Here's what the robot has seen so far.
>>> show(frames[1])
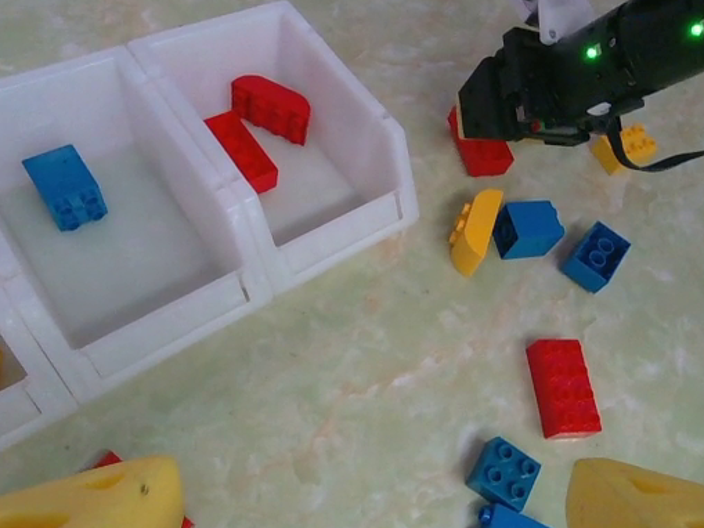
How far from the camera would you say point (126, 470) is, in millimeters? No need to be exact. 83
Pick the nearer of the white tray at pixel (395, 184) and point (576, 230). white tray at pixel (395, 184)
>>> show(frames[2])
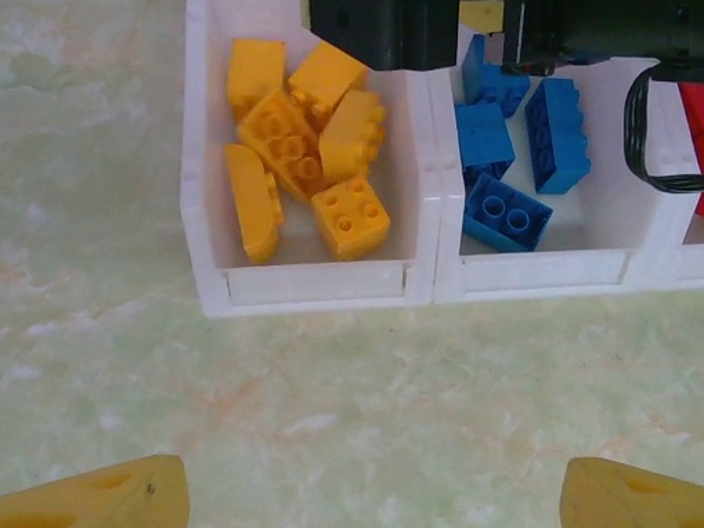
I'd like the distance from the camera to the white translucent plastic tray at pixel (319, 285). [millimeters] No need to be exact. 281
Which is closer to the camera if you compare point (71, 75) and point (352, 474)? point (352, 474)
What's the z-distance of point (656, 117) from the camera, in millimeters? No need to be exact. 275
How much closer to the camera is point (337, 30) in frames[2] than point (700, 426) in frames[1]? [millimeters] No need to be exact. 195
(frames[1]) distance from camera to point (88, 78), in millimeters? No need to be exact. 341
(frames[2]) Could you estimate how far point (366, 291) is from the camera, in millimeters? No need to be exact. 284
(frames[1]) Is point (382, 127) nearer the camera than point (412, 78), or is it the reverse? point (382, 127)
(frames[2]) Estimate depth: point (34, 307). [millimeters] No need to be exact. 310
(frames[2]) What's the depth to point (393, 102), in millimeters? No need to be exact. 317
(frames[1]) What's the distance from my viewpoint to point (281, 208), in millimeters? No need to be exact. 401
